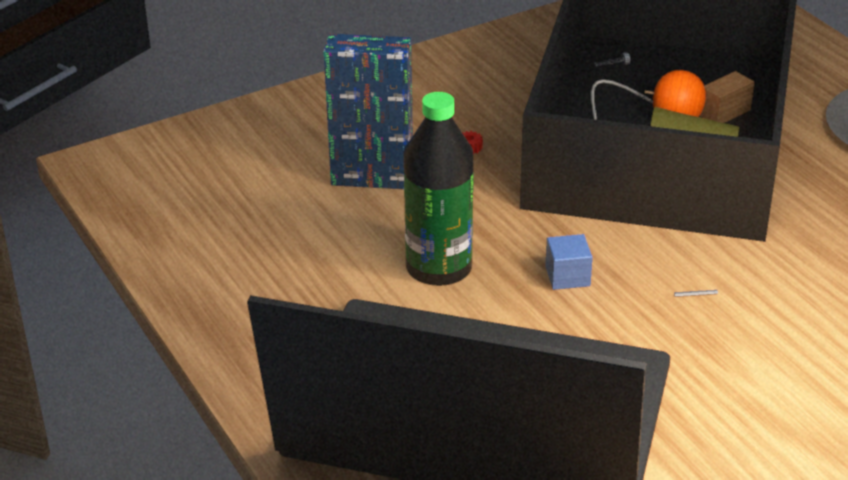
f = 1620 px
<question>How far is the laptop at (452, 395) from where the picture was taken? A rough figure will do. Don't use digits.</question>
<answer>one hundred thirty-one centimetres</answer>
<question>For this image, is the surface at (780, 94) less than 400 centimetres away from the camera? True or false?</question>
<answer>true</answer>
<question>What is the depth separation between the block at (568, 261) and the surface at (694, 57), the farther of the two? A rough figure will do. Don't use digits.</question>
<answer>thirty-seven centimetres</answer>
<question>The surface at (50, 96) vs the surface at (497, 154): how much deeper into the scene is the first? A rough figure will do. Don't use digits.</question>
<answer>one hundred eight centimetres</answer>
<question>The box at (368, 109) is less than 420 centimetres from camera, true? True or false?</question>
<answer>true</answer>
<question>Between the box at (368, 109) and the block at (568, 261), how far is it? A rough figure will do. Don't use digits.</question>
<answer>twenty-eight centimetres</answer>
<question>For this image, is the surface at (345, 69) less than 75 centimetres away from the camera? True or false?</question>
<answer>false</answer>
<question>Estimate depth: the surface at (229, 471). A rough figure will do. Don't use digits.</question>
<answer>two hundred forty-three centimetres</answer>
